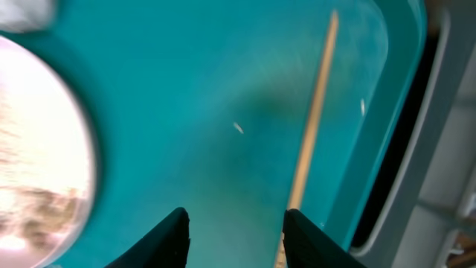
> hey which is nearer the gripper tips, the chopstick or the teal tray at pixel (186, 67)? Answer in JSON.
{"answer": "chopstick"}
